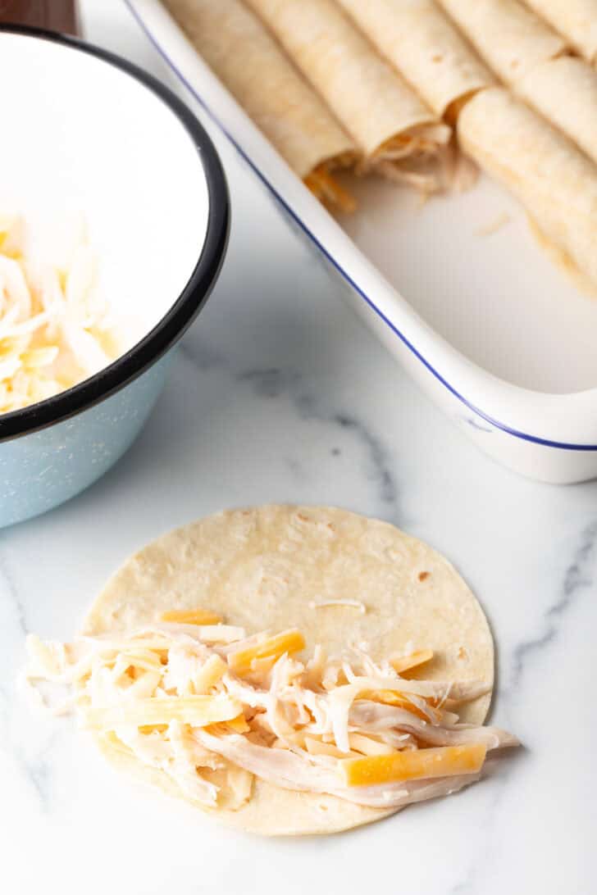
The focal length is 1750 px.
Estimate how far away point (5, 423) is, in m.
0.580
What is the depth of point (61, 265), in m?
0.723
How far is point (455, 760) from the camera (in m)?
0.612
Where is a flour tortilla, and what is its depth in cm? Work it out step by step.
Position in the image: (280, 599)
Edges: (108, 584), (491, 645)
Size in the image = √((491 − 108)² + (645 − 584)²) = 388 px
Physical size ≈ 14.7 cm
Depth = focal length × physical size / size in the image = 1750 × 14.7 / 388 = 66.3 cm
